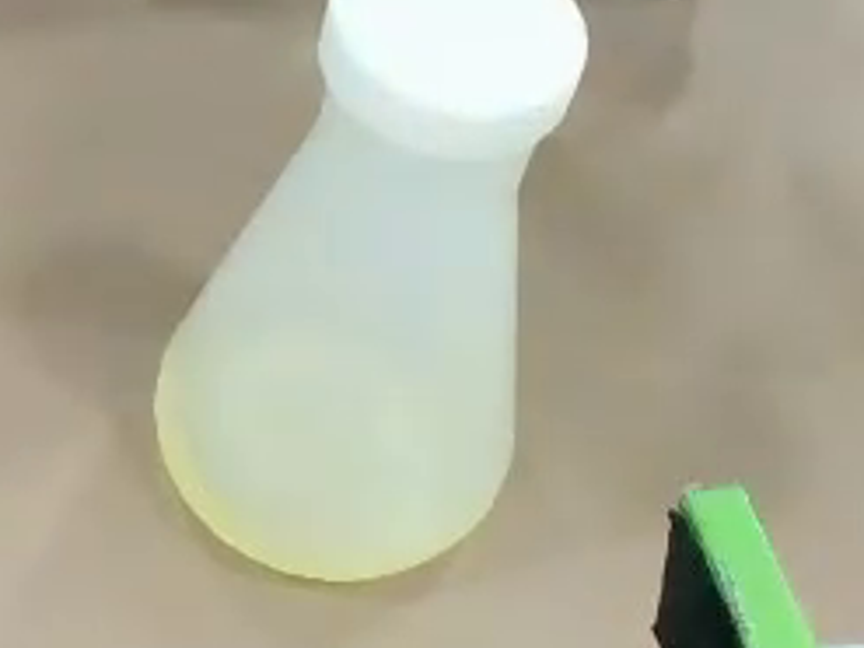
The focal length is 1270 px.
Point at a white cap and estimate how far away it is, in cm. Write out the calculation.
Location: (452, 47)
Edges: (329, 11), (578, 82)
Size in the image = sqrt((578 - 329)^2 + (82 - 11)^2) = 259 px
True size: about 4.9 cm
Depth = focal length * true size / size in the image = 1270 * 4.9 / 259 = 24.0 cm
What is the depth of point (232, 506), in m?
0.330
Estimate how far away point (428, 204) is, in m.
0.249
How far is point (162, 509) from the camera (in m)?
0.347
